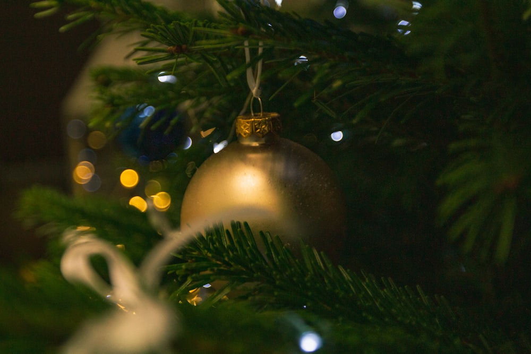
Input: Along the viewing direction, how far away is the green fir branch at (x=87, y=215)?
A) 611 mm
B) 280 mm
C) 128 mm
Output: B
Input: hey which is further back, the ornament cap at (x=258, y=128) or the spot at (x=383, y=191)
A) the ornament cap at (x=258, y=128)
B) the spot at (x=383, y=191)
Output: B
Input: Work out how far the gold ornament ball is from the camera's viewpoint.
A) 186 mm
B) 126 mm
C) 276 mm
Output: C
